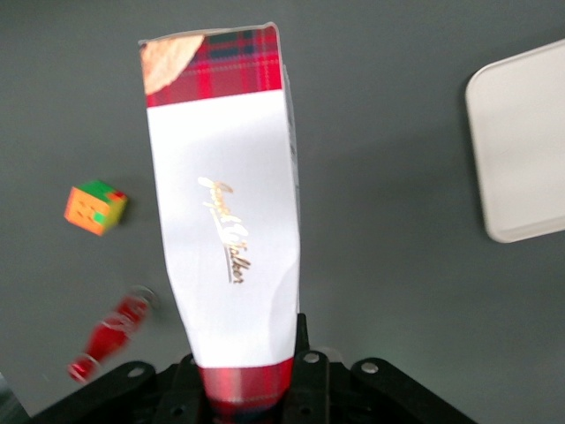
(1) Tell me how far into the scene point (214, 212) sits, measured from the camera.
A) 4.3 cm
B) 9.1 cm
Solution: B
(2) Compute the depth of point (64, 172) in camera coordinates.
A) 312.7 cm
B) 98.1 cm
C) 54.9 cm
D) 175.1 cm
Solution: C
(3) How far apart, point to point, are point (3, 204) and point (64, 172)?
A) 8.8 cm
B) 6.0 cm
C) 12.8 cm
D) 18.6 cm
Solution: C
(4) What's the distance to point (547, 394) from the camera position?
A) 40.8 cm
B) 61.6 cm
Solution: B
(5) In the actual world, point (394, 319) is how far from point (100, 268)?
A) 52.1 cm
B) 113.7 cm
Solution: A
